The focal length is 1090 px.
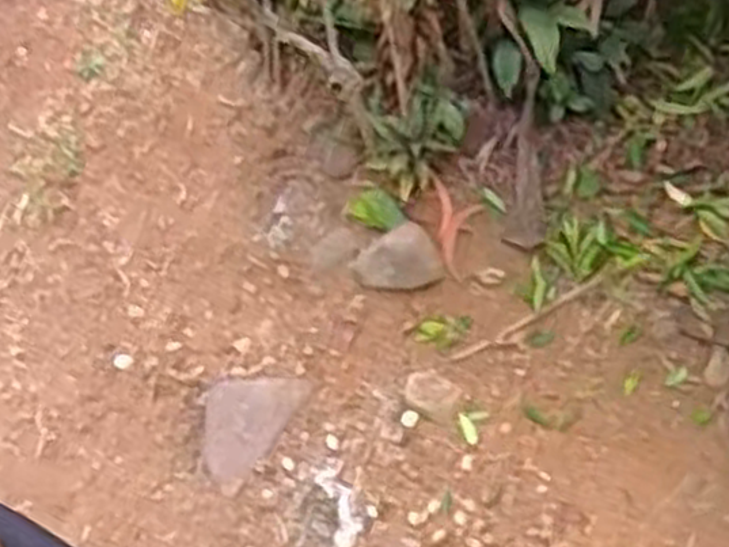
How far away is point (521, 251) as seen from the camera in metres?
1.554

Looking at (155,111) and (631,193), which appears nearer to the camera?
(631,193)

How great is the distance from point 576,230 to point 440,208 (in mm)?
198

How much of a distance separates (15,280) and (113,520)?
408mm

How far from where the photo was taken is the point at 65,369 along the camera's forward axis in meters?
1.557

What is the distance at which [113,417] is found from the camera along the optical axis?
5.004 feet

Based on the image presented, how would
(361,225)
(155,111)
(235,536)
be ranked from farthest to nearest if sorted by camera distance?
(155,111) → (361,225) → (235,536)

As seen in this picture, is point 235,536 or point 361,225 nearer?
point 235,536

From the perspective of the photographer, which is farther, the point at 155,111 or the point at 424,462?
the point at 155,111

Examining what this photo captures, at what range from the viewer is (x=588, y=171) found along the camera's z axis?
1.614 meters

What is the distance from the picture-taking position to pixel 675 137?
161.3cm

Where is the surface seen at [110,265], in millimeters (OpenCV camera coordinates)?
(-380, -12, 1643)

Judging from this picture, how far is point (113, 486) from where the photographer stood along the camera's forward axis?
147.9cm

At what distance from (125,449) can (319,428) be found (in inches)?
10.62

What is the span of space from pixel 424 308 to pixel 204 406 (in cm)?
33.8

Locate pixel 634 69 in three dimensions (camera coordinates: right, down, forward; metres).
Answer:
(0.400, -0.302, 1.599)

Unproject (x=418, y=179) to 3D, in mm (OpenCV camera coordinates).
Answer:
(78, -135, 1564)

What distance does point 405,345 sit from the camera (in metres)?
1.528

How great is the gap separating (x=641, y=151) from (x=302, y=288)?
21.46 inches

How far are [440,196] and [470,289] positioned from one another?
14.4 cm

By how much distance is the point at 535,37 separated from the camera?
142.3cm

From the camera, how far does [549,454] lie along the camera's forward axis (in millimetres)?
1444

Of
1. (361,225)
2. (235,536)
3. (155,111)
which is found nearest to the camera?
(235,536)
